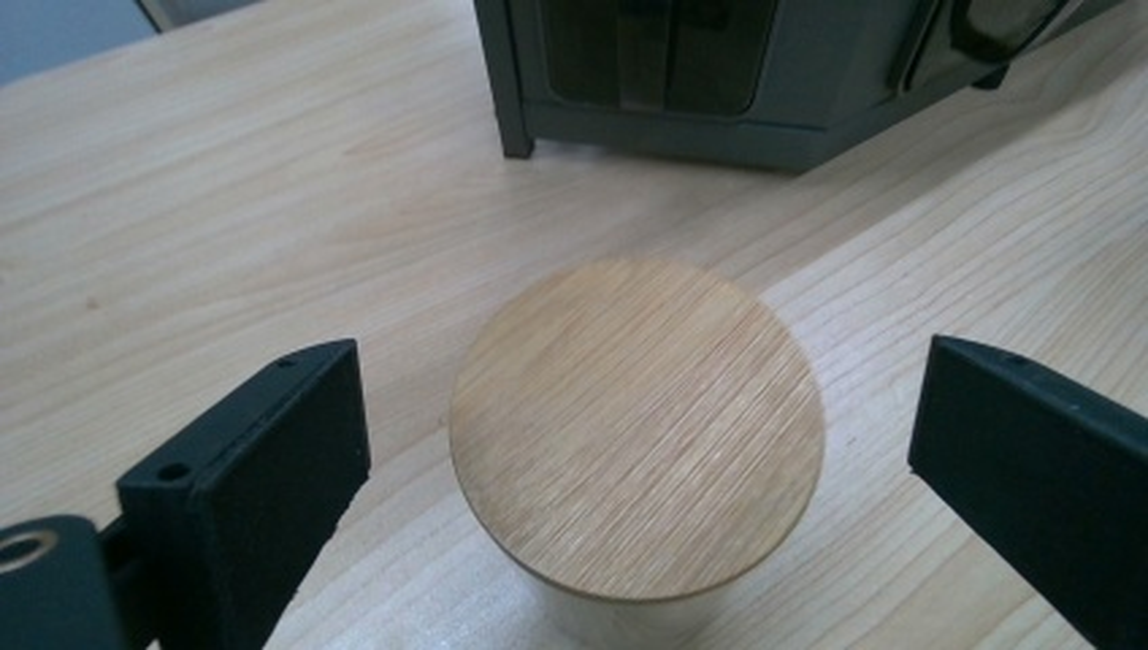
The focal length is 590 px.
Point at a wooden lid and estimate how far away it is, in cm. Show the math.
Position in the image: (640, 426)
Opposite edges: (450, 430), (821, 430)
Apparent size = 821 - 450 = 371 px
Actual size ~ 6.5 cm
Distance from the camera = focal length * actual size / apparent size = 590 * 6.5 / 371 = 10.3 cm
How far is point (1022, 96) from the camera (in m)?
0.285
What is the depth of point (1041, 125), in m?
0.271
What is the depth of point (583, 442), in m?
0.103
